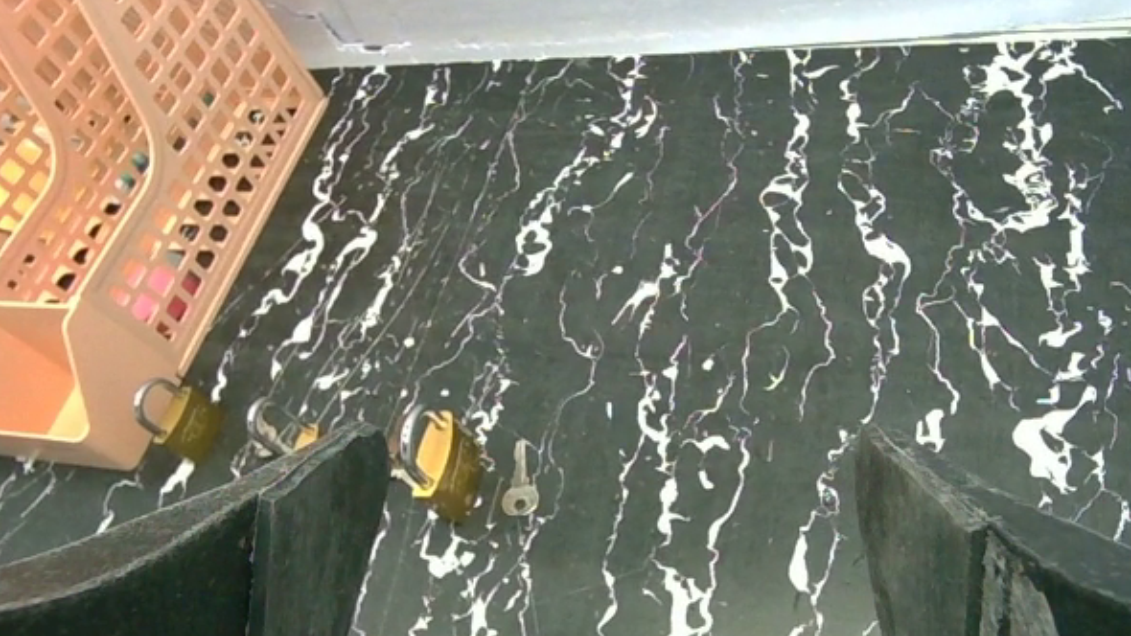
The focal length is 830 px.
> Tell me how wide the small padlock at x=186, y=430 is. Round it.
3 cm.
> Work out how long the small padlock at x=186, y=430 is. Round it.
5 cm.
